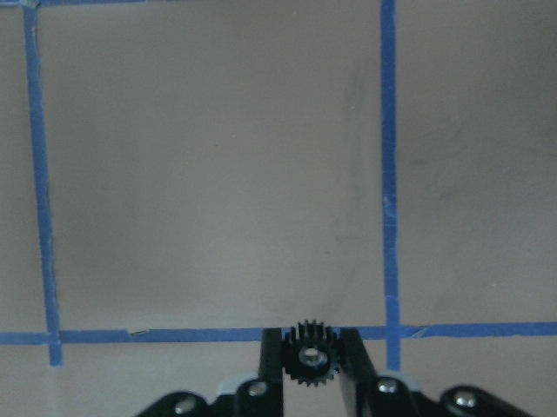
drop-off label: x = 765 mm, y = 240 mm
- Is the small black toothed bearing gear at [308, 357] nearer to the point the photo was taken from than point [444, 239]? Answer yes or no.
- yes
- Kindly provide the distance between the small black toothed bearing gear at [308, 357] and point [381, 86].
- 19.8 centimeters
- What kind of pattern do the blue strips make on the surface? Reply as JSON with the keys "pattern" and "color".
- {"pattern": "grid of crossing lines", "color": "blue"}
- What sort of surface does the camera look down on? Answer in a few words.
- A plain, flat grey surface
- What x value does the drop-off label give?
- The drop-off label gives an x value of 765 mm.
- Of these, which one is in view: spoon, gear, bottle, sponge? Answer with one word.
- Gear
